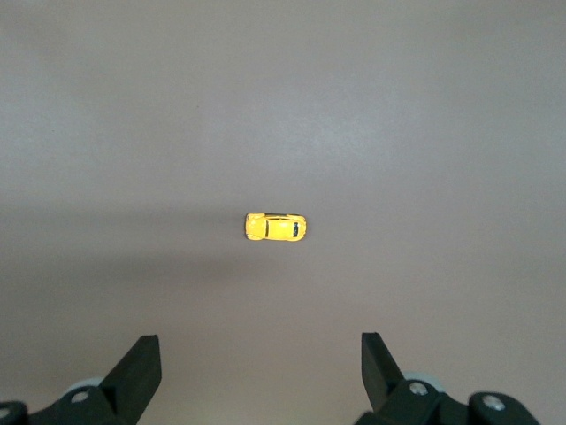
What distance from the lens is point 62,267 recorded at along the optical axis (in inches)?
24.07

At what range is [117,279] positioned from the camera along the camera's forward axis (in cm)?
62.0

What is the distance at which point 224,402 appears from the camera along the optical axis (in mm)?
662

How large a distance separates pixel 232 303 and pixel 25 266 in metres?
0.375

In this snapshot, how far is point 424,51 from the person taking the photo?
0.592 meters

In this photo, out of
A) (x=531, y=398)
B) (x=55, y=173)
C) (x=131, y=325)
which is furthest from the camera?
(x=531, y=398)

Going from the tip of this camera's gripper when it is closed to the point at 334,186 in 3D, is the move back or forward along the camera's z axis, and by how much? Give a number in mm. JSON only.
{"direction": "forward", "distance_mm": 455}

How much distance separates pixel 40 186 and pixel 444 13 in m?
0.762

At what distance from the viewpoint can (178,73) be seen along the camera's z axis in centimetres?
57.9

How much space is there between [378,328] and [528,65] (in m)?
0.547

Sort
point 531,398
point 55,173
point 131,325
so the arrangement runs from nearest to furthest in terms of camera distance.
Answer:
point 55,173
point 131,325
point 531,398

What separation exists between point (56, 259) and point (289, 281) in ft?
1.387

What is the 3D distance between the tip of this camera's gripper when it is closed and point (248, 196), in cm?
46.2

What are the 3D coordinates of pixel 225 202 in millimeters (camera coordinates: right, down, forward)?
(-107, -21, 613)

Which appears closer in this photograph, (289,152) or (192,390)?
(289,152)

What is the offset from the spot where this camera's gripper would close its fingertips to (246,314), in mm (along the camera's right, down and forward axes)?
(-62, 130, 479)

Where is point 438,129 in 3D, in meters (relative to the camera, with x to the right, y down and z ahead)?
(0.275, -0.151, 0.612)

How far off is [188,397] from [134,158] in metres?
0.461

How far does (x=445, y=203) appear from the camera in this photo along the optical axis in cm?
63.1

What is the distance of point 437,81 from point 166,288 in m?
0.612

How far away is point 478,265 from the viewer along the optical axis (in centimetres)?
64.9

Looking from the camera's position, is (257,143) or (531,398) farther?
(531,398)

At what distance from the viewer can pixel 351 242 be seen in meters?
0.634

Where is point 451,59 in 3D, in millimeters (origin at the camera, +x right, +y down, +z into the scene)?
(292, -270, 595)

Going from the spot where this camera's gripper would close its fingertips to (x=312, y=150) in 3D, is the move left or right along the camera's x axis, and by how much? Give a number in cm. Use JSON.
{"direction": "right", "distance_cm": 6.0}

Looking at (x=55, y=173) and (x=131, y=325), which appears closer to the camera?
(x=55, y=173)

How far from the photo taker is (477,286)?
0.655m
